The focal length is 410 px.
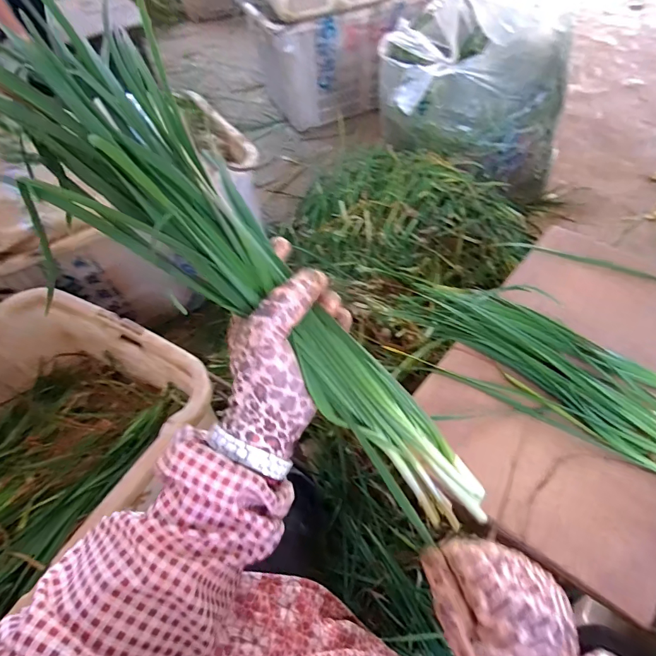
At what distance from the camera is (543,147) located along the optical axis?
48.33 inches

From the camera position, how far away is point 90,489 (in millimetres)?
705

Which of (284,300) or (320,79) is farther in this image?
(320,79)

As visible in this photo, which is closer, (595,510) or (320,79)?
(595,510)

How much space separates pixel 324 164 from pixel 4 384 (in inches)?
39.82

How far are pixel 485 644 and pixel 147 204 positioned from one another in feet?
1.165

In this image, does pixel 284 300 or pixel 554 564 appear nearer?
pixel 284 300

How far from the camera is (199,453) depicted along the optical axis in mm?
262

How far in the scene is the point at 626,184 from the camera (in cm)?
142.8

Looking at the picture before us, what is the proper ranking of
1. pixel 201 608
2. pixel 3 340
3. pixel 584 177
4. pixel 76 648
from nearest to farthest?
pixel 76 648 → pixel 201 608 → pixel 3 340 → pixel 584 177

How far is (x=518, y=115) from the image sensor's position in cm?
118.5

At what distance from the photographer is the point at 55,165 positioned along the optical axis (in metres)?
0.356

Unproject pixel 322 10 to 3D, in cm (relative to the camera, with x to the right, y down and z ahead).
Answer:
(-0.6, -97.2, 143.3)

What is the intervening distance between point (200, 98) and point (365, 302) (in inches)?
29.77

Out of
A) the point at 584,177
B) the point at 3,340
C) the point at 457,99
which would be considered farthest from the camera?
the point at 584,177

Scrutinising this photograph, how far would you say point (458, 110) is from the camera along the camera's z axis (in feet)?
3.759

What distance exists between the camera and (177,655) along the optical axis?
25.1cm

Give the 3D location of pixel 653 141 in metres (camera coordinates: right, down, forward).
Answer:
(1.181, -0.654, 1.527)

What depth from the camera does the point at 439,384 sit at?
1.917 feet

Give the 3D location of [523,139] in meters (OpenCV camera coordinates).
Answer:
(0.546, -0.507, 1.191)

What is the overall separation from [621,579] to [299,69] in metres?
1.697

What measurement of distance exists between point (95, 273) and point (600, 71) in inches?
81.64

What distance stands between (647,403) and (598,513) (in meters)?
0.166
